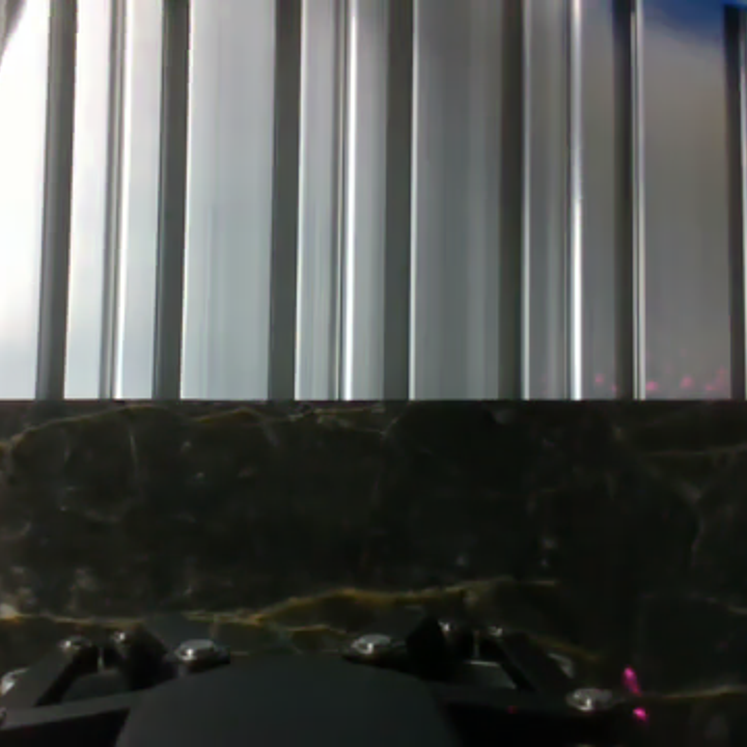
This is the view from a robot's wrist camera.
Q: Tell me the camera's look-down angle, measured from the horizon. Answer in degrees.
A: 83
